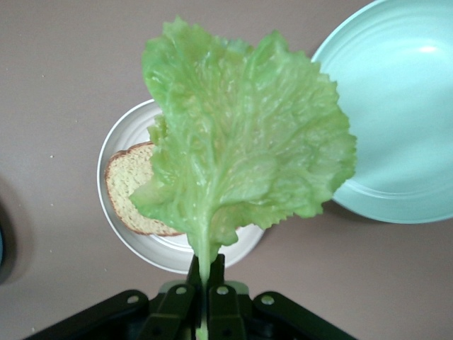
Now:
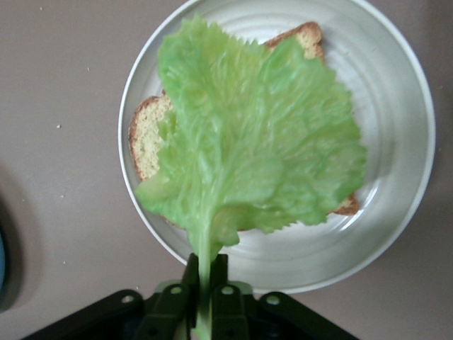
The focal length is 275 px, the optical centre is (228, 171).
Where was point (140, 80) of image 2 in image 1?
[113, 140]
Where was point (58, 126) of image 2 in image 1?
[51, 156]
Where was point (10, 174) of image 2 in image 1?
[9, 185]
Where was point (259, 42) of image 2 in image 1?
hidden
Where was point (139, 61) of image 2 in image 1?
[112, 130]
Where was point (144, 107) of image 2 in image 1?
[114, 158]
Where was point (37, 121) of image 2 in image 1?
[35, 150]
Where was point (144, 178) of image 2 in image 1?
[113, 201]
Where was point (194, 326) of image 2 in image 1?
moved
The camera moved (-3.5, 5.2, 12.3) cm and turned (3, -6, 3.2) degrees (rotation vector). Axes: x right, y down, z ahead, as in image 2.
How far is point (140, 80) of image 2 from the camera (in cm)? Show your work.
Same point in image 1: (113, 140)
Lens distortion: small
Corrected for the turn = (113, 140) rotated by (-3, 6, -3.2) degrees = (145, 161)
Shift in y = 161 − 80 = 81 px
Pixels from centre = 161 − 171 = -10 px
Depth = (focal length × move down − pixels from centre × move ahead) / shift = (275 × 5.2 − (-10) × 12.3) / 81 = (1430 − (-123)) / 81 = 1553 / 81 = 19.2 cm
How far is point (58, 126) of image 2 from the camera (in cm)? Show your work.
Same point in image 1: (51, 156)
Lens distortion: small
Corrected for the turn = (51, 156) rotated by (-3, 6, -3.2) degrees = (89, 179)
Shift in y = 179 − 126 = 53 px
Pixels from centre = 179 − 171 = 8 px
Depth = (focal length × move down − pixels from centre × move ahead) / shift = (275 × 5.2 − 8 × 12.3) / 53 = (1430 − 98.4) / 53 = 1331.6 / 53 = 25.1 cm
